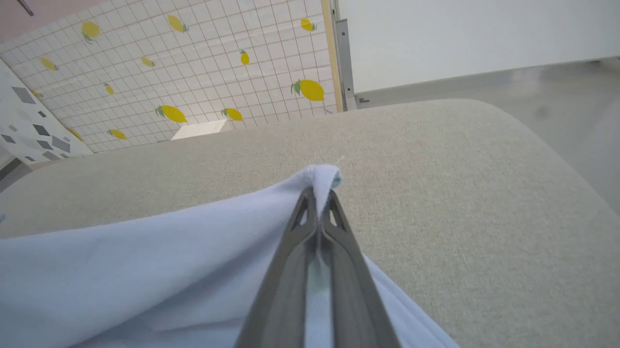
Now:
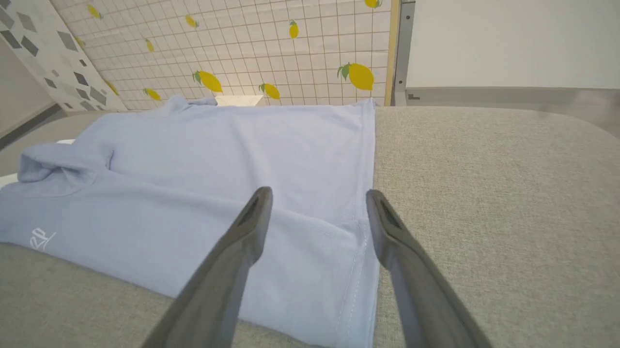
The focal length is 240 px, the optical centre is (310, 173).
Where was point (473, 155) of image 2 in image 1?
[388, 142]
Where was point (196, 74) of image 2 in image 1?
[159, 109]
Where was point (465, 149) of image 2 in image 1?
[383, 138]
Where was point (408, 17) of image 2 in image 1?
[343, 33]
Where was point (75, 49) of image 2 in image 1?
[33, 102]
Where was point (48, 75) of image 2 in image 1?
[6, 131]
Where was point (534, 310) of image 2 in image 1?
[425, 236]
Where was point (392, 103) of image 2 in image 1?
[344, 109]
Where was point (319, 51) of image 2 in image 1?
[271, 73]
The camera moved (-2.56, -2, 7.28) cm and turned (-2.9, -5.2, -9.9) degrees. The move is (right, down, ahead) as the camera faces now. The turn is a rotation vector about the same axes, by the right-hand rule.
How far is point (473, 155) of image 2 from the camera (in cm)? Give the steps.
Same point in image 1: (388, 142)
Lens distortion: small
Without the rotation = (388, 142) rotated by (2.9, 5.2, 9.9) degrees = (419, 145)
Disparity in x = 419 - 473 = -54 px
Pixels from centre = 419 - 310 = 109 px
Depth = (focal length × move right - pixels from centre × move ahead) / disparity = (240 × (-2.56) - 109 × 7.28) / (-54) = (-614.4 - 793.52) / (-54) = -1407.92 / (-54) = 26.1 cm
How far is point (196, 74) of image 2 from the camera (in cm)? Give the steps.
Same point in image 1: (159, 109)
Lens distortion: small
Without the rotation = (159, 109) rotated by (2.9, 5.2, 9.9) degrees = (199, 77)
Disparity in x = 199 - 196 = 3 px, too small to triangulate
Depth by eye ≈ 95.7 cm
